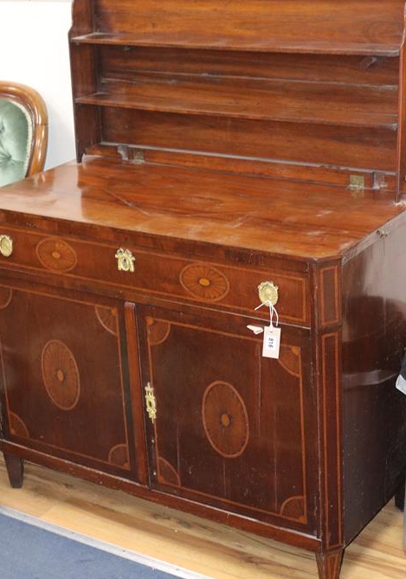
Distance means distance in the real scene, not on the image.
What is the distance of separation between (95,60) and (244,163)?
0.58 meters

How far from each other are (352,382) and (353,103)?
2.47ft

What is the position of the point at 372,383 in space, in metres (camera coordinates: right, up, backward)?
(0.43, -0.24, -2.49)

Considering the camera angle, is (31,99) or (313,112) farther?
(31,99)

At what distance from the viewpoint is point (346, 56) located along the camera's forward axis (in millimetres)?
2581

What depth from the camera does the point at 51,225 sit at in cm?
256

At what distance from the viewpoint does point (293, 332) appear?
2288mm

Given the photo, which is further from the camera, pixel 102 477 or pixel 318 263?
pixel 102 477

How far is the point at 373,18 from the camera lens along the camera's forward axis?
251 centimetres

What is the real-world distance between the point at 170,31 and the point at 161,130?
0.30 metres

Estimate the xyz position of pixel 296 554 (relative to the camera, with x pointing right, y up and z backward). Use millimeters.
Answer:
(255, -723, -2703)

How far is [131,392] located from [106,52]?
3.42ft

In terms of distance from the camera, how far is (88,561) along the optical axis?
2.70 meters

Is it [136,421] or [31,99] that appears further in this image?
[31,99]

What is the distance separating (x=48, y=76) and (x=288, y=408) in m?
1.47

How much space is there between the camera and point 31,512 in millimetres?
2923

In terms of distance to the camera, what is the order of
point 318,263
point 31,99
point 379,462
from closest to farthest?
point 318,263 < point 379,462 < point 31,99

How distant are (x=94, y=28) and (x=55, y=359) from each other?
3.28 ft

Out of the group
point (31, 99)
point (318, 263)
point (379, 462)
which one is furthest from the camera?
point (31, 99)

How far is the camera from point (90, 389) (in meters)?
2.72

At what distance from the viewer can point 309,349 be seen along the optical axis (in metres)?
2.28

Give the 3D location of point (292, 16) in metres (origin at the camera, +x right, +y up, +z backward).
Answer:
(0.24, 0.73, -2.61)

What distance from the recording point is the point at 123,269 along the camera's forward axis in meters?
2.50
